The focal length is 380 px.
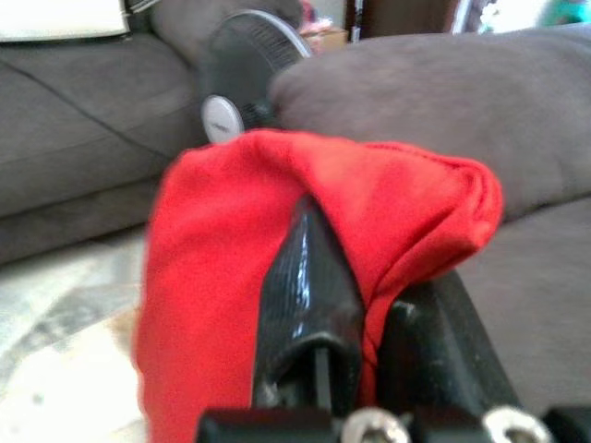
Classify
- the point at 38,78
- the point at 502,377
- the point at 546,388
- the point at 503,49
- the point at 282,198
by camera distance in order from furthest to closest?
the point at 38,78, the point at 503,49, the point at 546,388, the point at 282,198, the point at 502,377

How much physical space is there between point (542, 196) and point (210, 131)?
51.9 cm

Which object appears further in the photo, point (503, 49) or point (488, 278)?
point (503, 49)

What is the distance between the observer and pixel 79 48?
833 millimetres

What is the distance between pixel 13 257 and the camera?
2.747 feet

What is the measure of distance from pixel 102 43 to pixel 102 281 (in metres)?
0.562

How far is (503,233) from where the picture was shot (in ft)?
1.230

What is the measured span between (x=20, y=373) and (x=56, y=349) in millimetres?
67

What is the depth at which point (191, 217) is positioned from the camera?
0.130 meters

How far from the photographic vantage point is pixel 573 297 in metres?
0.310

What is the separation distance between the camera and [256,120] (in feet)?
2.145

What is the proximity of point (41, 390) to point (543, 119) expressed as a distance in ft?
2.971

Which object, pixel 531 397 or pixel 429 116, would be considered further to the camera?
pixel 429 116

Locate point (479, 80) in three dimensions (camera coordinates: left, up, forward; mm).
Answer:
(-188, 137, 379)

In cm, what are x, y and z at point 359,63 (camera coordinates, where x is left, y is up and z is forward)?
(-6.7, 15.6, 38.4)

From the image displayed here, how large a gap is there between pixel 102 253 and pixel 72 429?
1.431 feet

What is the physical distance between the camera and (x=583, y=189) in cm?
40.9

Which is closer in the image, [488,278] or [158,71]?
[488,278]

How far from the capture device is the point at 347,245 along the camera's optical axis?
0.061 m

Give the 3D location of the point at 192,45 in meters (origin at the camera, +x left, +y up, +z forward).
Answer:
(0.211, 0.352, 0.777)

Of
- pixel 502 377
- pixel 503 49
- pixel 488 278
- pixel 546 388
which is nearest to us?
pixel 502 377

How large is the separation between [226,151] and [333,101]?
0.859 ft

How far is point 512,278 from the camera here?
333 millimetres
